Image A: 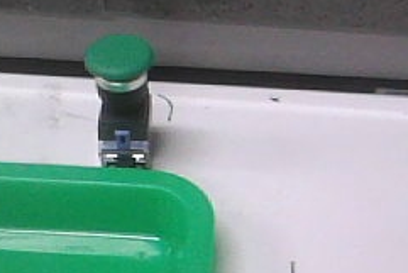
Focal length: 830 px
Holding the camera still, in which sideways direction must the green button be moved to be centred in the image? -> right
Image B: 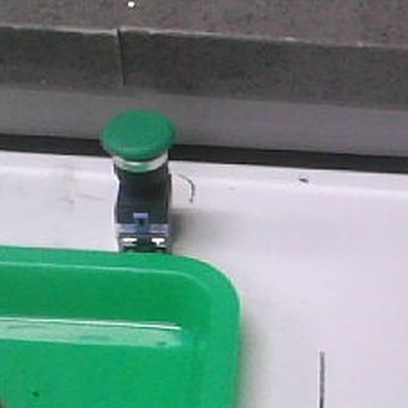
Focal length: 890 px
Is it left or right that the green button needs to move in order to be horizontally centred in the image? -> right
